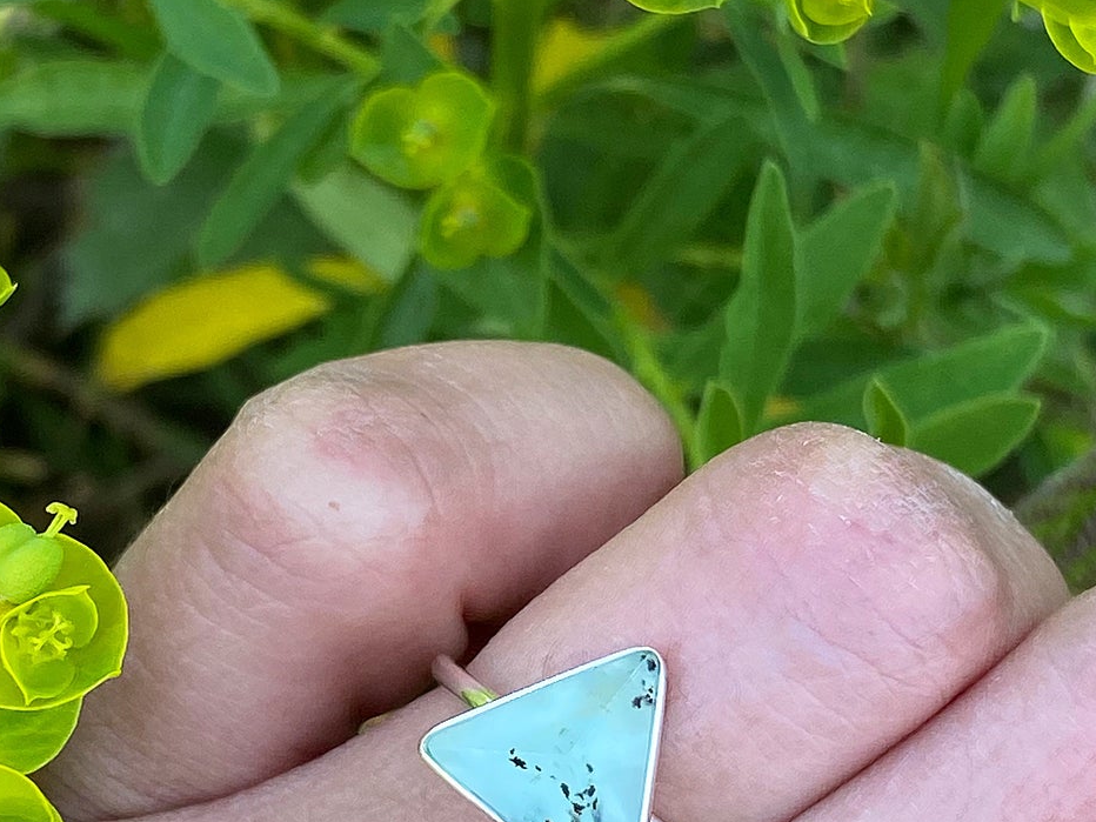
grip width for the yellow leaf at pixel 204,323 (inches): 0.3
